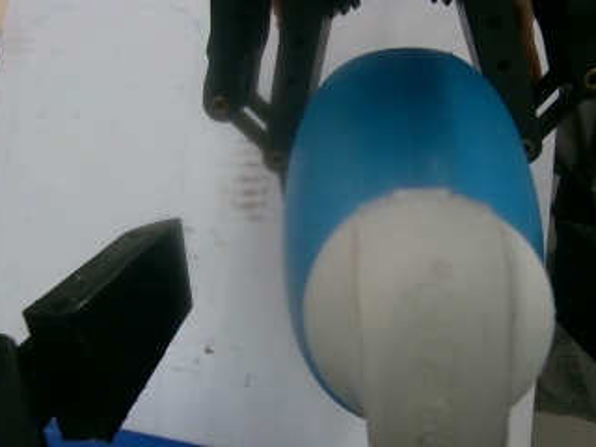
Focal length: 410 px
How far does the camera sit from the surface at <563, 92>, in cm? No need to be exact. Approximately 11 centimeters
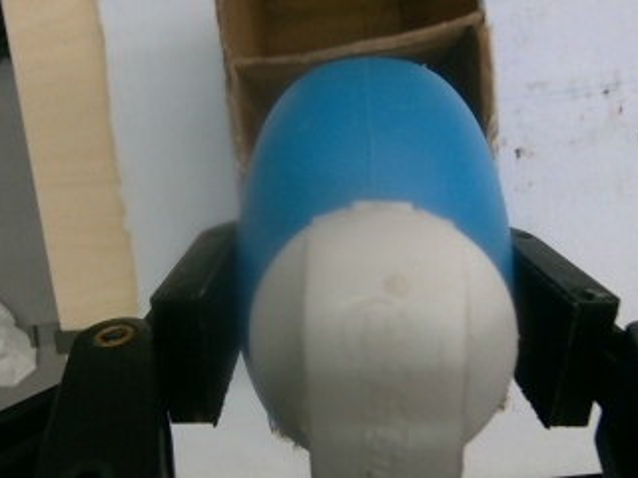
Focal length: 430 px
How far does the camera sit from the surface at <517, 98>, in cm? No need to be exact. Approximately 32 centimeters
